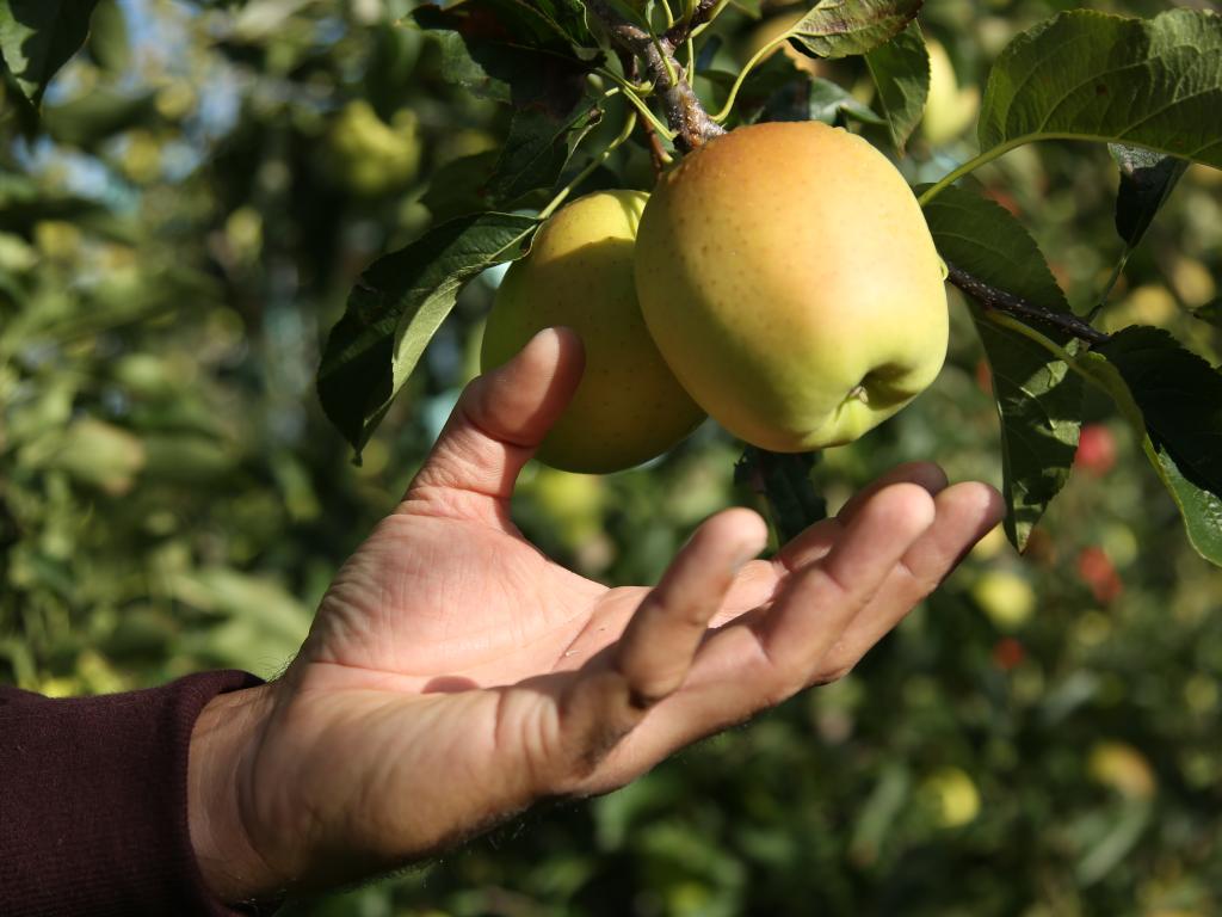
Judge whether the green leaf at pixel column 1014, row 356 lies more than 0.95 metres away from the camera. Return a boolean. False
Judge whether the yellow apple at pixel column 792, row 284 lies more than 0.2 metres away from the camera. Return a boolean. True
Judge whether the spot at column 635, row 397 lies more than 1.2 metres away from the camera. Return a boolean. False
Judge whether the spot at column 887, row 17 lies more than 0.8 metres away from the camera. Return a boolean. False
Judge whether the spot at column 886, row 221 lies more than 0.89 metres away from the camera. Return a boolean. False
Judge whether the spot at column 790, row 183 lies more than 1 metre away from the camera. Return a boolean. False
